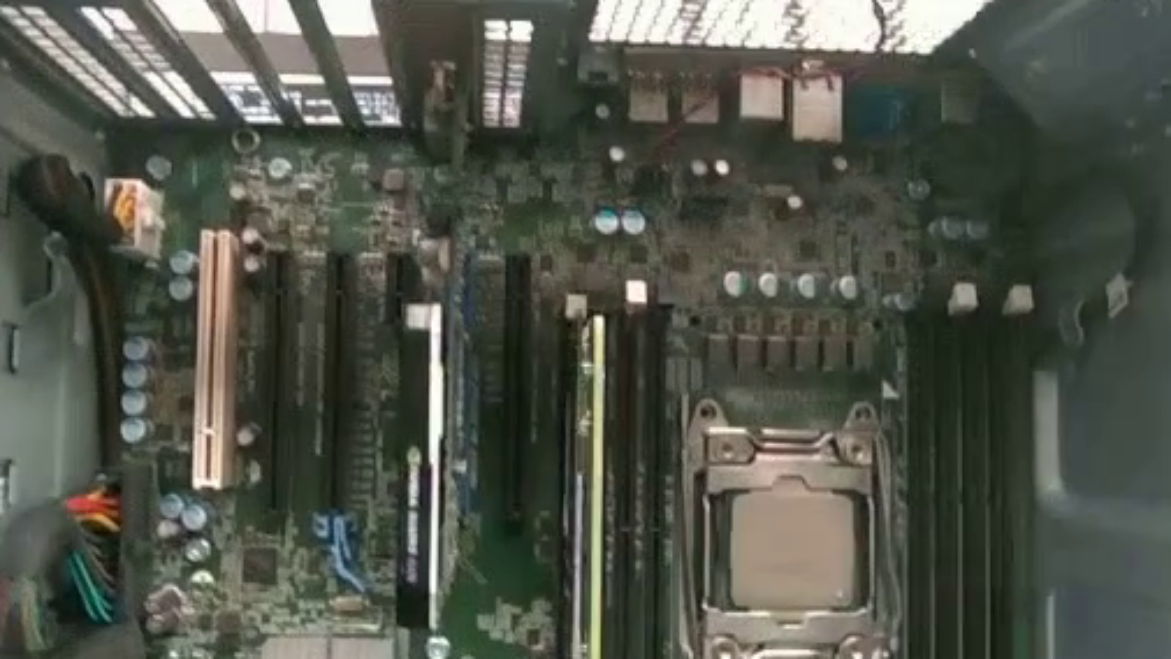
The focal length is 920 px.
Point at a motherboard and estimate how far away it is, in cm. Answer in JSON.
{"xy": [502, 423], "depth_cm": 31.9}
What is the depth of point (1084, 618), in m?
0.30
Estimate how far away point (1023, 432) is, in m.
0.33
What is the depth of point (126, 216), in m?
0.29
